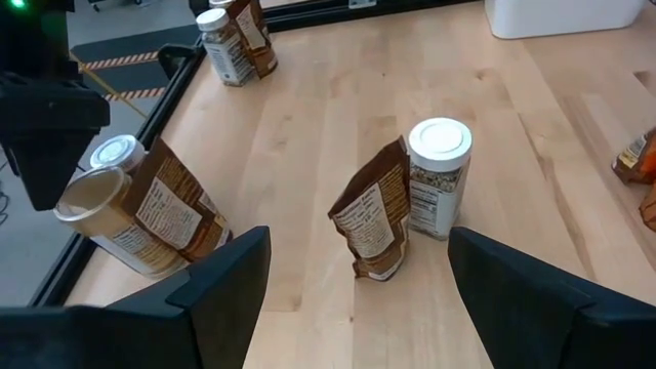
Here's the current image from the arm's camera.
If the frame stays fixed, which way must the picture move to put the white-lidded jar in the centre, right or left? left
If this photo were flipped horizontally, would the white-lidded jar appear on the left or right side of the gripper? left
